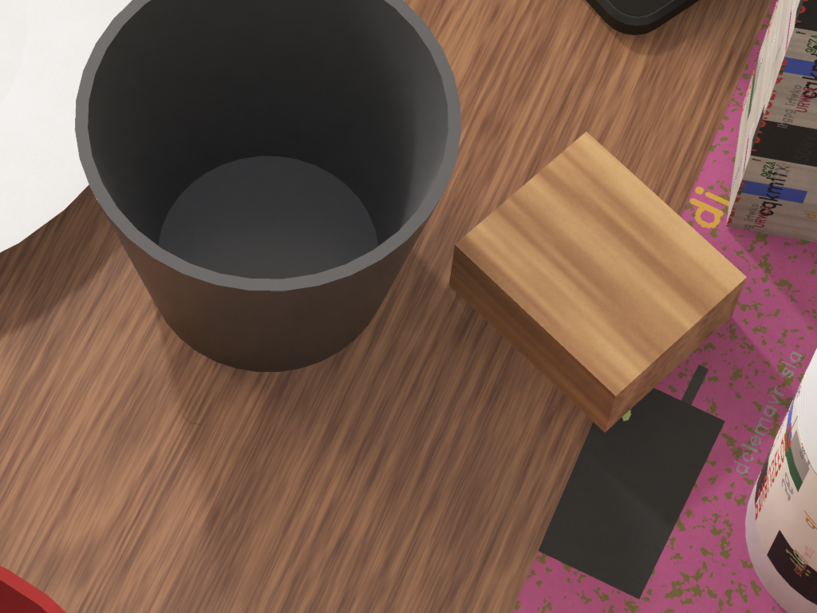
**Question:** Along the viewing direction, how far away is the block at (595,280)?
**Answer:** ~67.9 cm

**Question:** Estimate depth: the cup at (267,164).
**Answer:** ~71.1 cm

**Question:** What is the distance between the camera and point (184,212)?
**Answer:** ~70.4 cm

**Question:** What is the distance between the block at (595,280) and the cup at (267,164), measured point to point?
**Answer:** ~9.4 cm

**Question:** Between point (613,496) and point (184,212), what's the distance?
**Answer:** ~13.3 cm

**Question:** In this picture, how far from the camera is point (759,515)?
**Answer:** ~66.0 cm

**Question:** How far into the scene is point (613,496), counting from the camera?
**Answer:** ~68.1 cm

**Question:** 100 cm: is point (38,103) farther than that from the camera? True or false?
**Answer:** False

